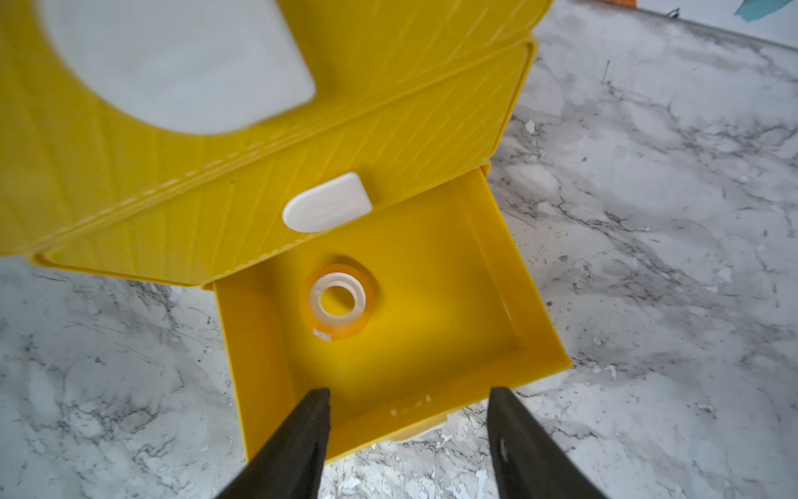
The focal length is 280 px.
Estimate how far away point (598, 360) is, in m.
0.202
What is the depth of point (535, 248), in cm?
22.6
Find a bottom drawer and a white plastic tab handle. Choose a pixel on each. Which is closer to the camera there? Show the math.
Bottom drawer: at (458, 333), depth ≈ 21.4 cm
White plastic tab handle: at (336, 201), depth ≈ 12.0 cm
Depths: 12.0 < 21.4
Answer: white plastic tab handle
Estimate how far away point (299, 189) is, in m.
0.117
